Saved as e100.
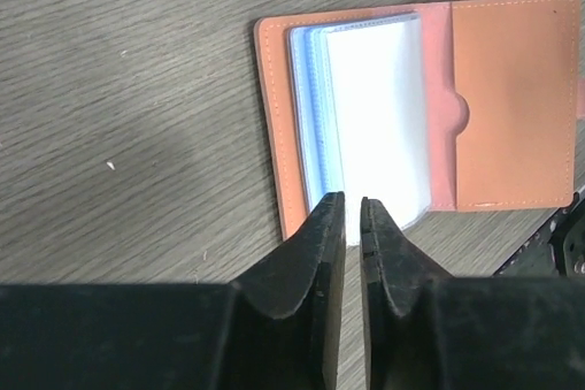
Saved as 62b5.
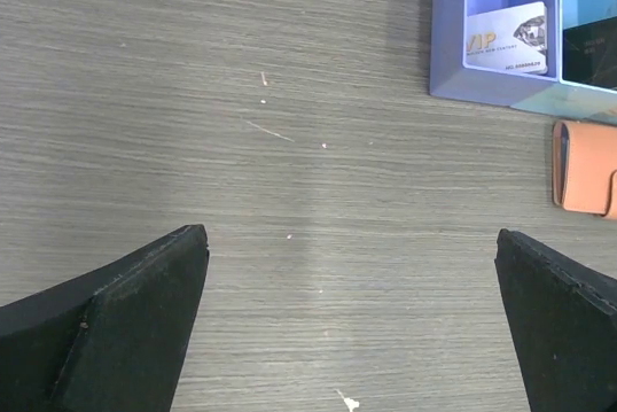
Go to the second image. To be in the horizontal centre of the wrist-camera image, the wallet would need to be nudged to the left.
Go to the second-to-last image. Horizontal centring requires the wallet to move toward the left.
